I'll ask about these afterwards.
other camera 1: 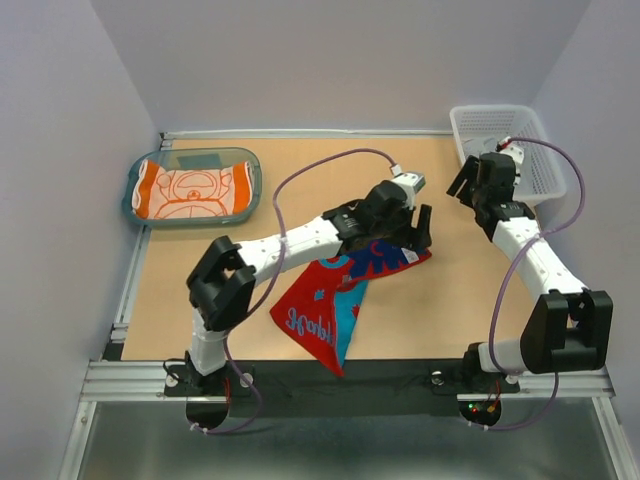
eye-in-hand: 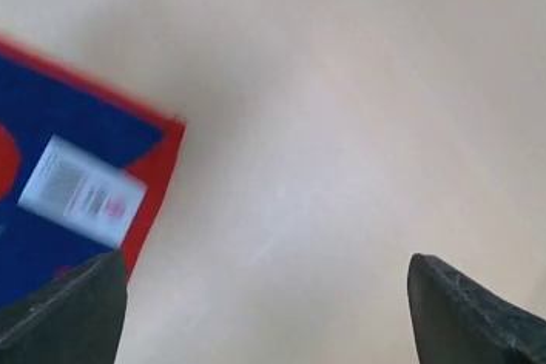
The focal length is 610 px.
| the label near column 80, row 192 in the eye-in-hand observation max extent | 5.0 centimeters |
